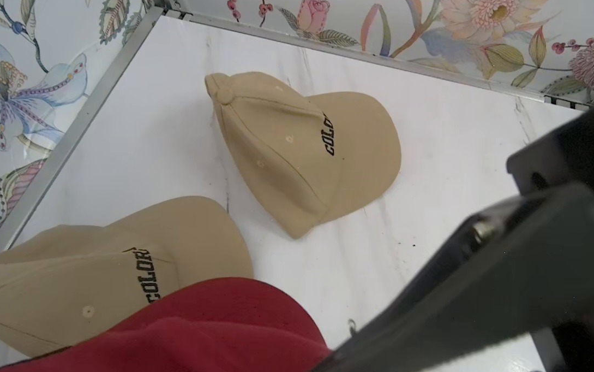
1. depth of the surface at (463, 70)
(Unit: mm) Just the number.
614
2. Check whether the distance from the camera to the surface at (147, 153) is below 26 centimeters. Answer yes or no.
no
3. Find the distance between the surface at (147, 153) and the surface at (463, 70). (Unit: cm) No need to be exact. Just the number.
50
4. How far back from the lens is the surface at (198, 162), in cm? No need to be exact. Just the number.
50
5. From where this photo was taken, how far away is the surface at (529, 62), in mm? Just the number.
564
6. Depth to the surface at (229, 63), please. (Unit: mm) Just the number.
588
